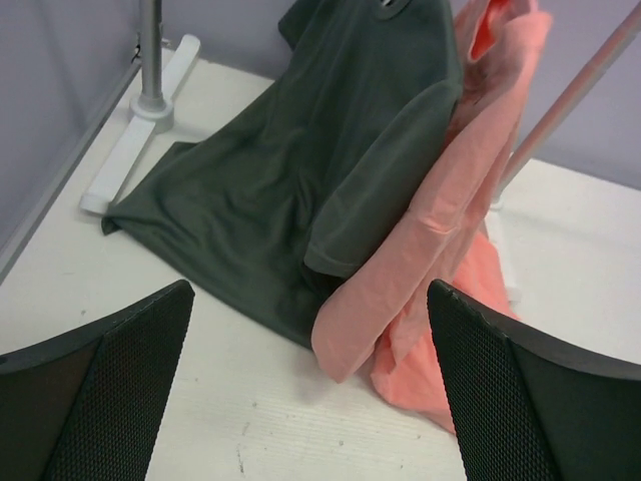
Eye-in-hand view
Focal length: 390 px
The point at (197, 396) vs the point at (148, 239): is the first one nearer the camera?
yep

Estimate how far from the lens the point at (397, 16) is. Use a full sentence.
Measured from the camera, the point at (397, 16) is 13.8 inches away.

How far does the point at (360, 441) lie from the point of view of this shot? Use a full sentence.
Along the camera's viewing axis, the point at (360, 441) is 15.4 inches out.

distance the point at (354, 36) and the point at (197, 396)
Use a full sentence.
The point at (354, 36) and the point at (197, 396) sit about 16.6 inches from each other.

I wonder if the point at (354, 36) is further away from the camera than the point at (584, 44).
nope

Estimate depth: the point at (420, 46). Use a full sentence.
The camera is separated from the point at (420, 46) by 11.9 inches.

how far apart the point at (420, 46) and the point at (360, 441)
Use a full sentence.
Between the point at (420, 46) and the point at (360, 441), the distance is 14.4 inches.

